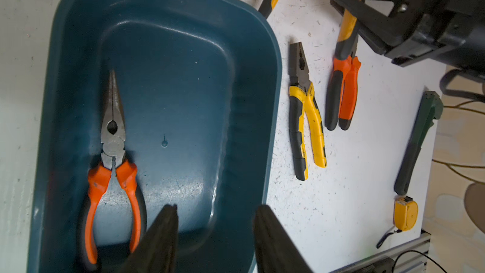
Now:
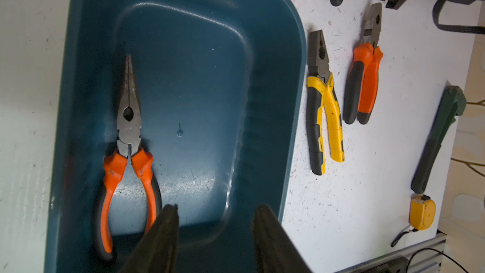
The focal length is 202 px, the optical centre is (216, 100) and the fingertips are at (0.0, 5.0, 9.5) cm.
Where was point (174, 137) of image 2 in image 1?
[159, 148]
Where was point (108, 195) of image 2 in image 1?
[92, 206]
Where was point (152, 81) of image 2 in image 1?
[137, 95]
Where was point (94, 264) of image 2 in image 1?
out of view
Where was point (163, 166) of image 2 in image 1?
[148, 177]
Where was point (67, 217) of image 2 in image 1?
[50, 230]
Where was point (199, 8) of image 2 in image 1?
[182, 24]
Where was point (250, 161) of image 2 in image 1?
[234, 170]
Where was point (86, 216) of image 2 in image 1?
[70, 228]
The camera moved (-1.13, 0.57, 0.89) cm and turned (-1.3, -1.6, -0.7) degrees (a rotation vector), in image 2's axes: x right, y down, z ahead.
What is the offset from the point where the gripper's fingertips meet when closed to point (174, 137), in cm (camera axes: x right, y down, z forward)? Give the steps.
Same point in image 1: (159, 148)
Lens distortion: small
Without the rotation = (159, 148) rotated by (1.3, 1.6, 0.7) degrees = (165, 142)
Shift in x = 165 - 174 = -9 px, too small to triangulate
Depth by eye ≈ 19.4 cm
Right of the camera ≈ -4.0 cm
Down from the camera ≈ 3.3 cm
From the fingertips = (right, down, depth) - fingertips = (-4.0, 3.3, 19.4) - (0.0, 5.0, 9.5) = (-4.0, -1.7, 9.9) cm
Would the fingertips close on that exact spot? no
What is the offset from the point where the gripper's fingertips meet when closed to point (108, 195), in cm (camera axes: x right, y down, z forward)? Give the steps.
Same point in image 1: (92, 206)
Lens distortion: small
Without the rotation = (92, 206) rotated by (1.3, 1.6, 0.7) degrees = (100, 197)
Shift in x = 100 - 108 = -8 px, too small to triangulate
Depth by eye ≈ 15.8 cm
Right of the camera ≈ -8.5 cm
Down from the camera ≈ 6.9 cm
From the fingertips = (right, down, depth) - fingertips = (-8.5, 6.9, 15.8) - (0.0, 5.0, 9.5) = (-8.5, 1.9, 6.3) cm
Would the fingertips close on that exact spot? no
